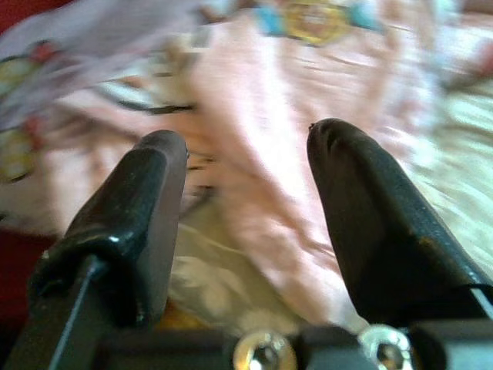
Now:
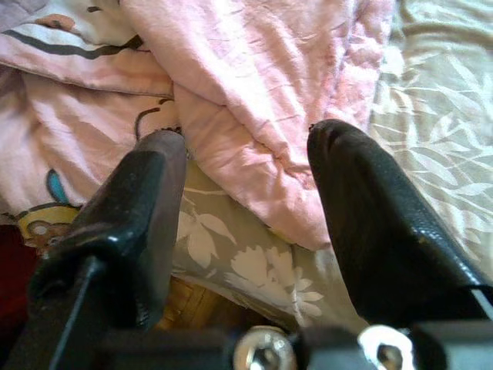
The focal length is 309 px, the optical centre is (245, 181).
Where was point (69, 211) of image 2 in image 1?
hidden
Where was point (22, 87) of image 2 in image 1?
[92, 134]
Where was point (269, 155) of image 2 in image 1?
[292, 229]
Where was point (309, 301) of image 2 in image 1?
out of view
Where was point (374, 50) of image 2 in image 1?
[407, 143]
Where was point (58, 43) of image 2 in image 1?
[129, 100]
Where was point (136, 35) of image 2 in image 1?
[194, 101]
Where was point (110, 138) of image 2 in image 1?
hidden
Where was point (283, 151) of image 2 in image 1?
[306, 229]
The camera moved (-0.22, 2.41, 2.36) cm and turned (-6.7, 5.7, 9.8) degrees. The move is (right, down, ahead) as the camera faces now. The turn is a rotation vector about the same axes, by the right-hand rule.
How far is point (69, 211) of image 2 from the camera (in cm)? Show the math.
Match in image 1: hidden, so can't triangulate
Depth ≈ 25.7 cm
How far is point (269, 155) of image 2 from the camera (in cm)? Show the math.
Match in image 1: (292, 229)
Lens distortion: small
Without the rotation = (292, 229) rotated by (6.7, -5.7, -9.8) degrees = (265, 186)
Disparity in y = 186 − 155 = 31 px
Pixels from centre = 186 − 181 = 5 px
Depth = (focal length × move down − pixels from centre × move ahead) ÷ disparity = (309 × 2.41 − 5 × 2.36) ÷ 31 = (744.69 − 11.8) ÷ 31 = 732.89 ÷ 31 = 23.6 cm
